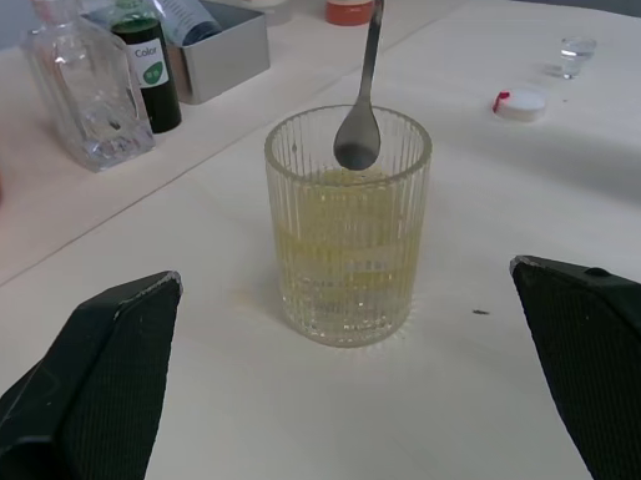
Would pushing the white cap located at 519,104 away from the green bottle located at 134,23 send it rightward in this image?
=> Yes
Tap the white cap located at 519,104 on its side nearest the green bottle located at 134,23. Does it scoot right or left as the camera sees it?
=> Right
